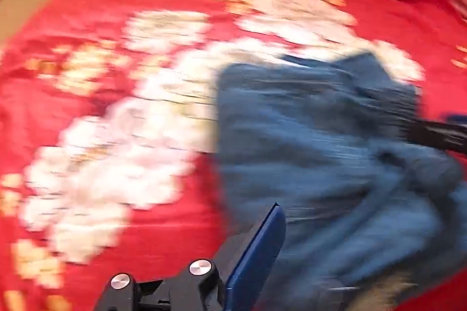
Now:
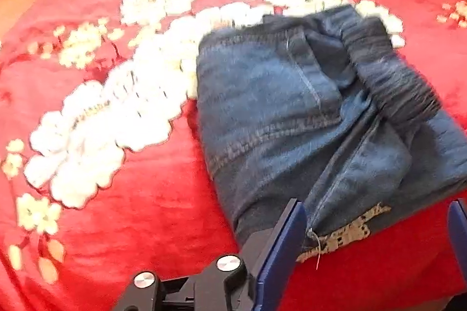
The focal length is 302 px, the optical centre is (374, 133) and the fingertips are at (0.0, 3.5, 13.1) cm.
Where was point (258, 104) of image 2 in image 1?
[280, 163]
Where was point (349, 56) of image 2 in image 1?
[378, 118]
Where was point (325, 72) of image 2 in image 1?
[352, 133]
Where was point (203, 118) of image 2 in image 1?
[219, 175]
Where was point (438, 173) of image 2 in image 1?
[459, 244]
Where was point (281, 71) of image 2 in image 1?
[305, 127]
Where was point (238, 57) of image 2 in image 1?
[261, 105]
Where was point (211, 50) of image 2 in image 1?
[232, 92]
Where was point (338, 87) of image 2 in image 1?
[364, 153]
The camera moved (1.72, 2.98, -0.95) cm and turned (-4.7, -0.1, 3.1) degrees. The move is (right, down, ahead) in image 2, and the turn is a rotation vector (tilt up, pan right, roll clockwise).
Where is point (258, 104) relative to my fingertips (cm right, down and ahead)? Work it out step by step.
In image 1: (280, 163)
Lens distortion: too large to triangulate
Estimated depth ≈ 16.7 cm
Right of the camera ≈ -6.8 cm
Down from the camera ≈ -1.7 cm
From the fingertips = (right, down, depth) − fingertips = (-6.8, -1.7, 16.7) − (0.0, 3.5, 13.1) = (-6.8, -5.2, 3.6) cm
Between the fingers? no
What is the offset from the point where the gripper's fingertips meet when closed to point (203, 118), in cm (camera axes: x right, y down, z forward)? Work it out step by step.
In image 1: (219, 175)
Lens distortion: too large to triangulate
Estimated depth ≈ 16.7 cm
Right of the camera ≈ -10.7 cm
Down from the camera ≈ -1.0 cm
From the fingertips = (right, down, depth) − fingertips = (-10.7, -1.0, 16.7) − (0.0, 3.5, 13.1) = (-10.7, -4.5, 3.6) cm
Between the fingers? no
